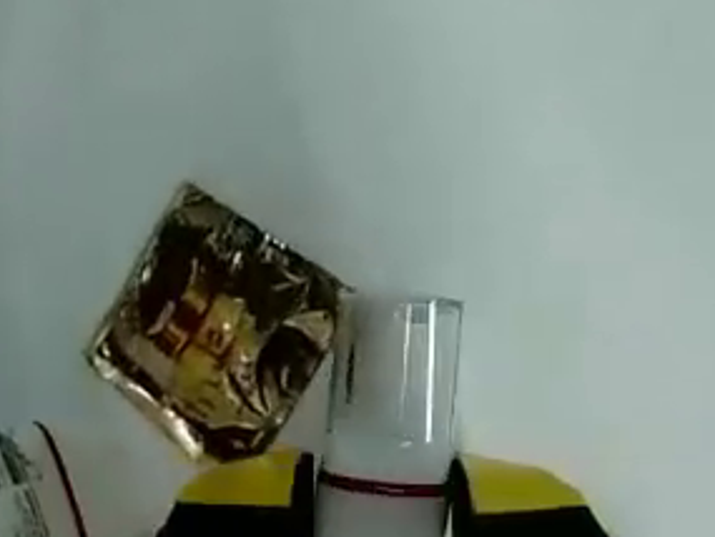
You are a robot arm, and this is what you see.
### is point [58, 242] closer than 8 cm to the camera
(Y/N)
N

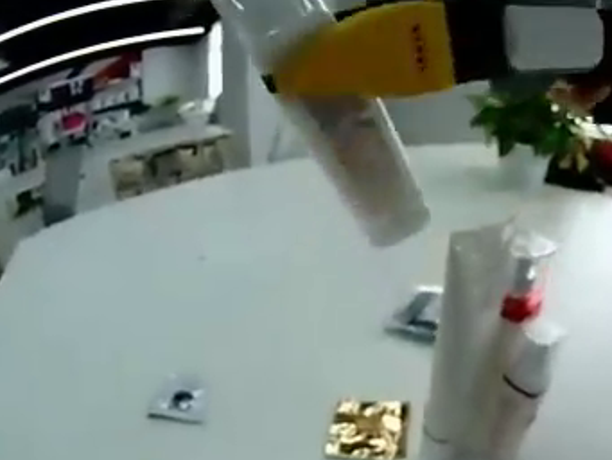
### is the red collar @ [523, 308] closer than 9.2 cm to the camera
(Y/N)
N

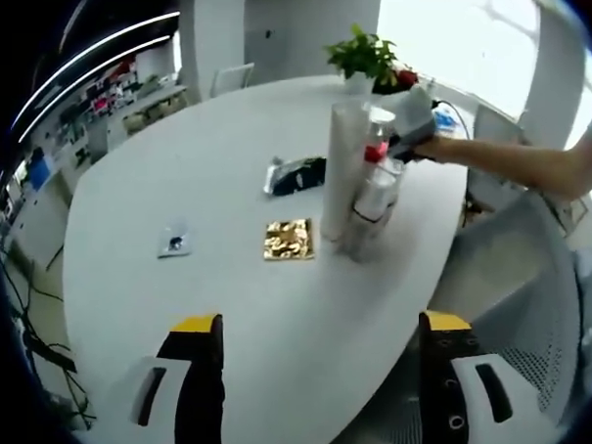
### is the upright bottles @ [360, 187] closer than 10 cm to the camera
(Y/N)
N

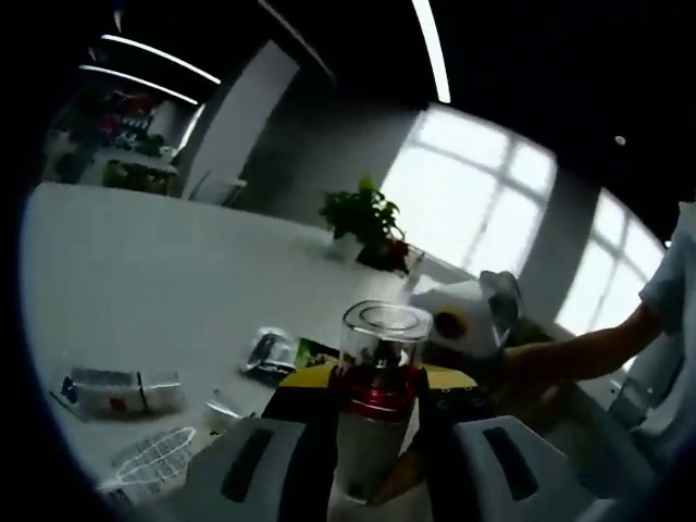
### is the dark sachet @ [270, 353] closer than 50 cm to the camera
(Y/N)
Y

